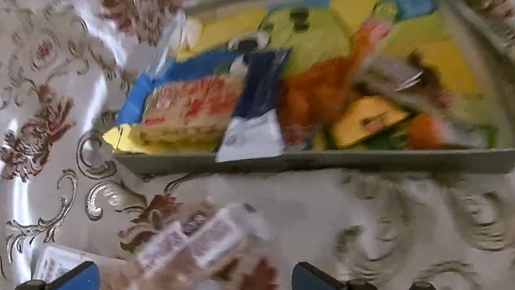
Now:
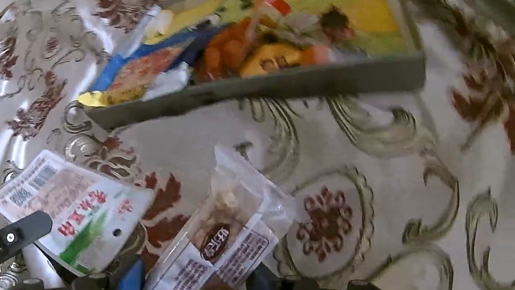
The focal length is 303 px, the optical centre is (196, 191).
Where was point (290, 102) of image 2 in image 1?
[402, 179]
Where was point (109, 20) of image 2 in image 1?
[117, 25]
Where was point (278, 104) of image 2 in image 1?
[392, 182]
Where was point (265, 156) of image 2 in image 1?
[379, 243]
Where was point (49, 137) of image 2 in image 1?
[59, 180]
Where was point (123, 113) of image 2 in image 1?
[171, 163]
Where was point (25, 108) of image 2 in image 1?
[15, 131]
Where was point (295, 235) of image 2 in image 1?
out of view
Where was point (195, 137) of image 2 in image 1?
[292, 215]
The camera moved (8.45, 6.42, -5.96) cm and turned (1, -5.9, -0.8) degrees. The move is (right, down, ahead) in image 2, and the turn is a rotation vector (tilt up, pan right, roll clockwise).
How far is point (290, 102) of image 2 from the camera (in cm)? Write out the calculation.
In image 1: (402, 179)
Lens distortion: too large to triangulate
Estimated depth ≈ 21.0 cm
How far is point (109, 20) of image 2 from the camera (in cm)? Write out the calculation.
In image 1: (117, 25)
Lens distortion: too large to triangulate
Estimated depth ≈ 47.7 cm
